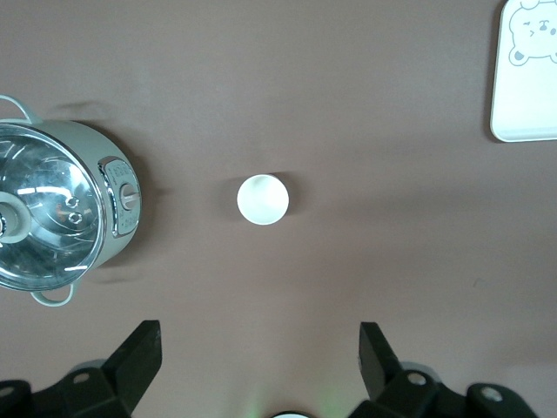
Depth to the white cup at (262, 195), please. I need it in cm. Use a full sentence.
Seen from the camera, the white cup at (262, 195) lies at a depth of 53.1 centimeters.

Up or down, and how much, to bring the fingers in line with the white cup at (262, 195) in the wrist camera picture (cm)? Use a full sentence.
In the eye-in-hand camera, the up/down gap between the gripper's aim and the white cup at (262, 195) is 5.7 centimeters up.

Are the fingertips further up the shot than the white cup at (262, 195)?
No.

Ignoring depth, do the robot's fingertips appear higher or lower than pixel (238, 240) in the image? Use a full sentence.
In the image, the robot's fingertips appear lower than pixel (238, 240).

